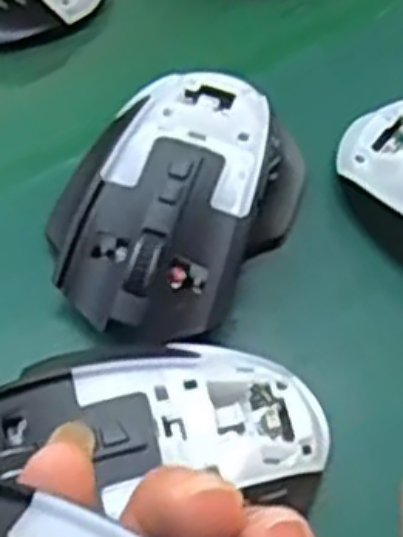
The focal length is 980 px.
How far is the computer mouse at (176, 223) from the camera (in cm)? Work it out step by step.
Edges: (260, 91), (88, 326)
True size ≈ 10.4 cm
Apparent size = √((260 - 88)² + (326 - 91)²) = 291 px
Depth = focal length × true size / apparent size = 980 × 10.4 / 291 = 35.0 cm
